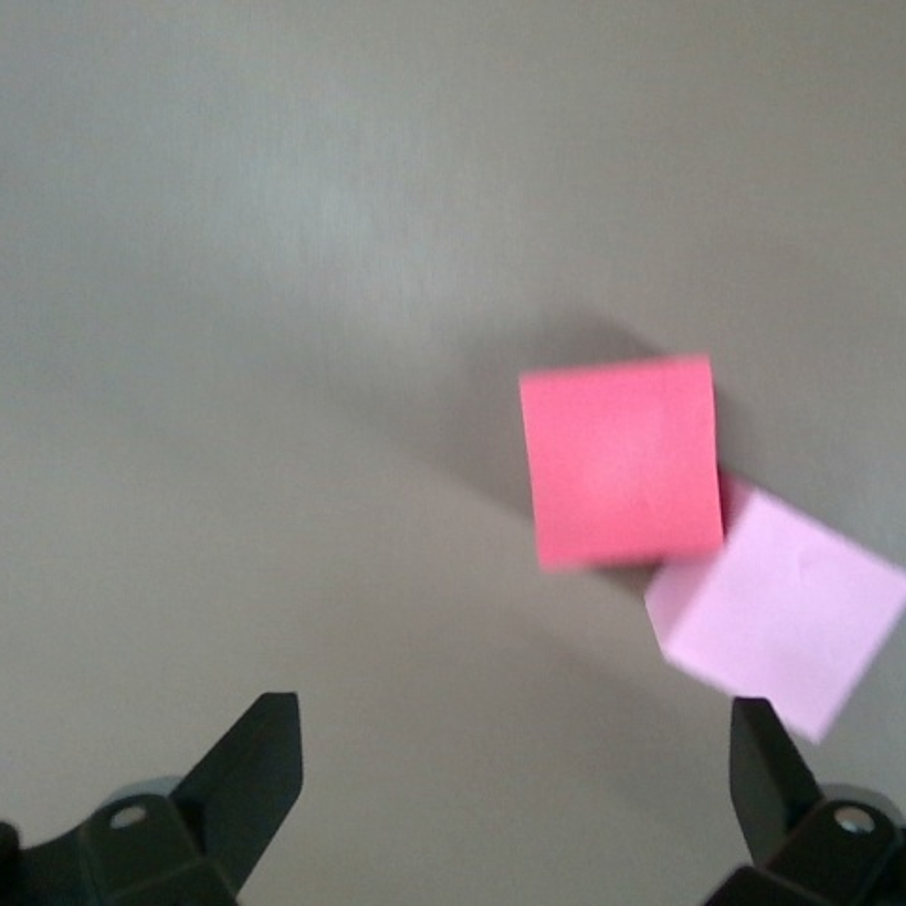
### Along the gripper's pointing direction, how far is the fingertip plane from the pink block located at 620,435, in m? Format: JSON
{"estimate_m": 0.073}

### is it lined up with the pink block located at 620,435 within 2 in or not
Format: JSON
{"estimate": false}

